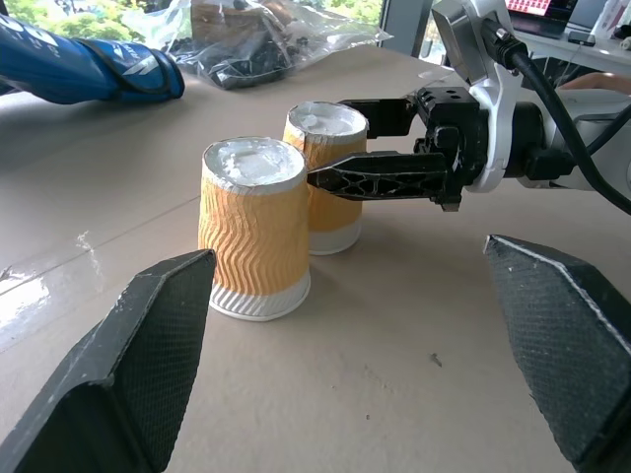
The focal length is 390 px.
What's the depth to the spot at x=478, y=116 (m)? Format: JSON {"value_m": 0.215}
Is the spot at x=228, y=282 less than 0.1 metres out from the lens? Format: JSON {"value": false}
